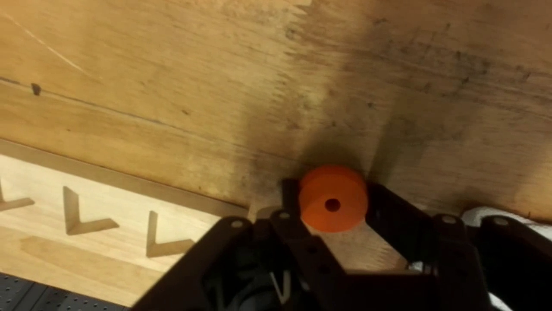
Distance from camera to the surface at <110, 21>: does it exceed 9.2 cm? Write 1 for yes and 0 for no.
1
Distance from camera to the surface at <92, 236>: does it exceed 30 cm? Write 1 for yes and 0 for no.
0
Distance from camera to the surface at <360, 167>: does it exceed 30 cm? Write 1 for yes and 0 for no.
0
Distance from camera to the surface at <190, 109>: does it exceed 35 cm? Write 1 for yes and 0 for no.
0
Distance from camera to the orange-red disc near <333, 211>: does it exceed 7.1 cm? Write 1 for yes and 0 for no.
1
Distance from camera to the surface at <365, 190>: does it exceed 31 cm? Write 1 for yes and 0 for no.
0
